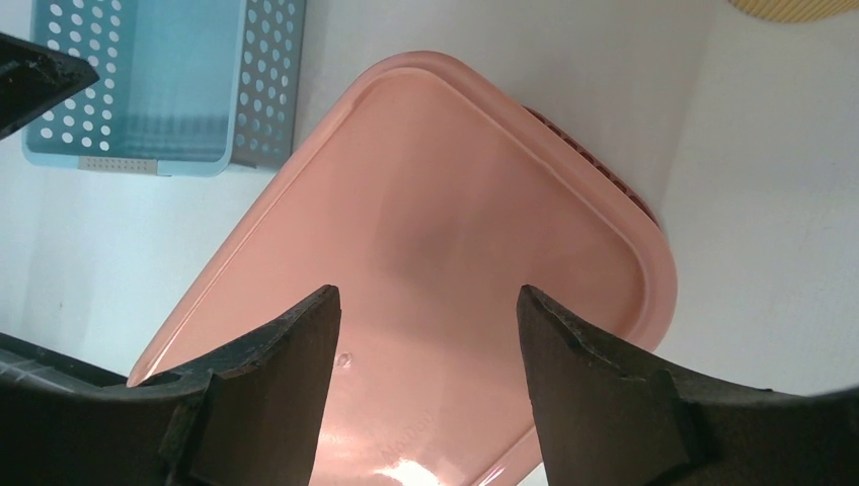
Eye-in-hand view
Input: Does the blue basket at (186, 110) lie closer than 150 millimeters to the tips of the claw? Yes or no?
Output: no
